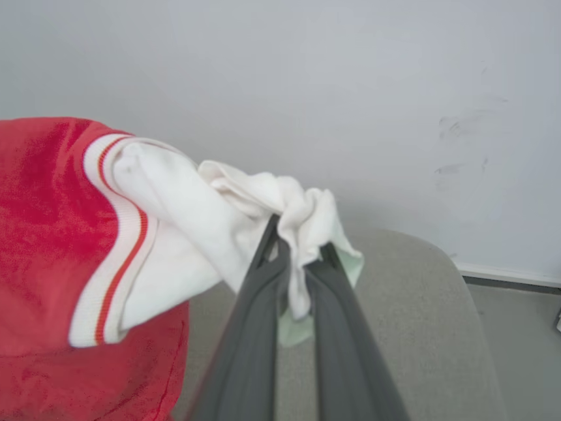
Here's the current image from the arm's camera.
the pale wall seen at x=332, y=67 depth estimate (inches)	17.6
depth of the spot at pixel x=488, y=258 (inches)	29.9
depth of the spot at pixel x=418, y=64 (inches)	17.0
